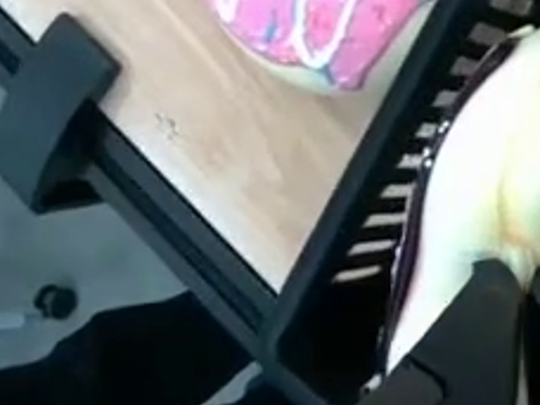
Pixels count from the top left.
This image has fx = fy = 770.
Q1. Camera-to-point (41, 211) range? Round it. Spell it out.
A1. Twenty-seven centimetres

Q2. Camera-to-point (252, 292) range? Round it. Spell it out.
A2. Twenty-two centimetres

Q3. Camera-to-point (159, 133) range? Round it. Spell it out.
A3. Twenty-four centimetres

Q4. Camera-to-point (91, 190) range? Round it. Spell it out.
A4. Twenty-seven centimetres

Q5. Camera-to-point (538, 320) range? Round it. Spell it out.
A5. Nine centimetres

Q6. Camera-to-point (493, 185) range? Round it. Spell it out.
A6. Ten centimetres

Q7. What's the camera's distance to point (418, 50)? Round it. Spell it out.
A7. Thirteen centimetres

